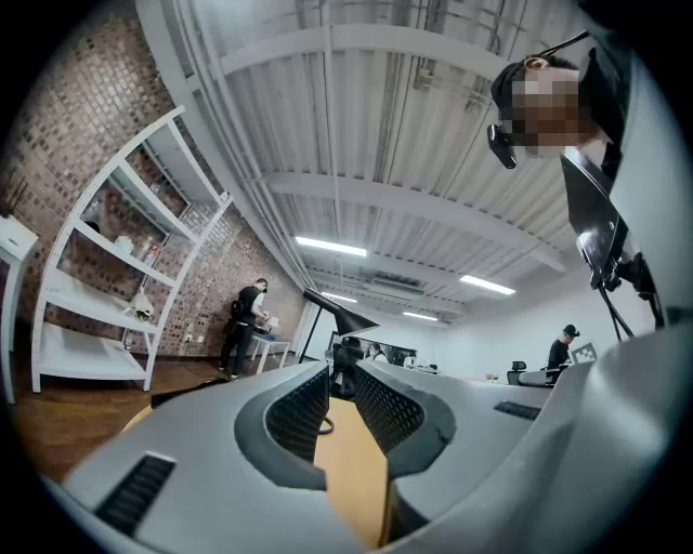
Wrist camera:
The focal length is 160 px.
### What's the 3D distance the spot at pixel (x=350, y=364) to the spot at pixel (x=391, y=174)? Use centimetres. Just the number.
247.4

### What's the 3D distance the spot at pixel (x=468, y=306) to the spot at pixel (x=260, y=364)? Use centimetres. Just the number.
526.6

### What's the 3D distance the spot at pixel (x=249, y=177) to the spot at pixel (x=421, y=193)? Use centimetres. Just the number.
226.4

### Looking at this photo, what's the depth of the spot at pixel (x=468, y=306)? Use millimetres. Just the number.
4105

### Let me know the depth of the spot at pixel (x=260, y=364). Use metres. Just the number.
2.173

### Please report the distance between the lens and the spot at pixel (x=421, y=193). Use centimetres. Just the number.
184.0

